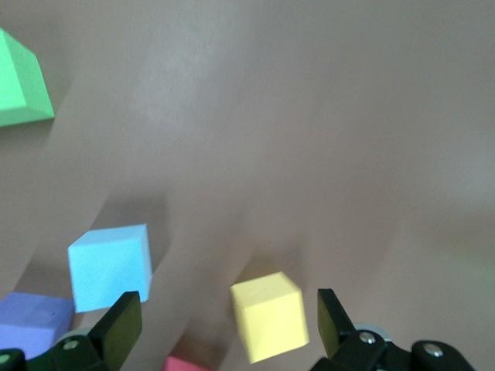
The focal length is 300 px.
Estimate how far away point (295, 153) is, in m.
0.361
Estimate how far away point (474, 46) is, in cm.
41.0
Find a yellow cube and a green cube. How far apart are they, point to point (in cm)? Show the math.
Yellow cube: pixel (268, 315), depth ≈ 30.5 cm
Green cube: pixel (18, 81), depth ≈ 23.8 cm
Difference in the image plane ≈ 29.8 cm
Depth difference = 30.5 - 23.8 = 6.7 cm
Straight-line distance = sqrt(difference in the image plane^2 + depth difference^2) = sqrt(29.8^2 + 6.7^2) = 30.5 cm
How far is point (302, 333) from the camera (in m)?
0.316
